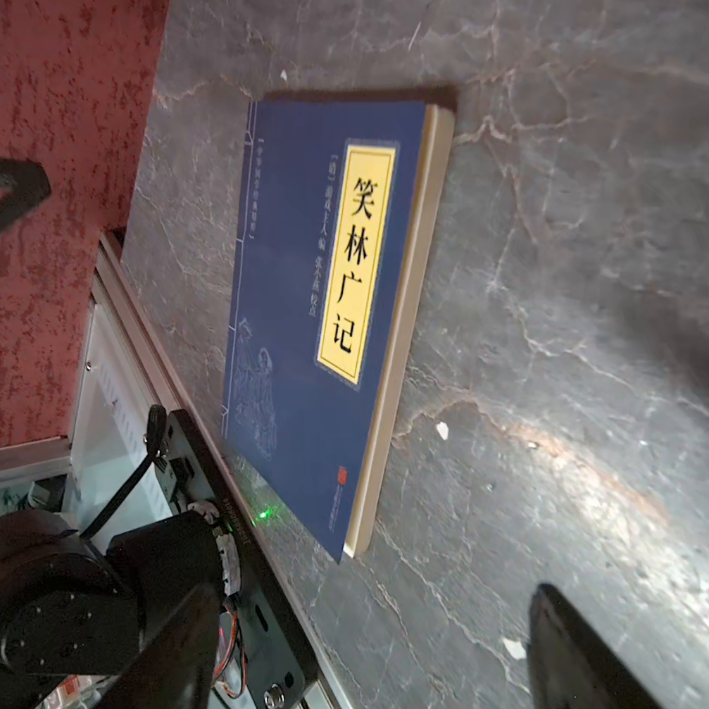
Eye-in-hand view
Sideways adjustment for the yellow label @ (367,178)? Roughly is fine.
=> Right 3 mm
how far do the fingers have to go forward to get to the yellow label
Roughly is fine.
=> 143 mm
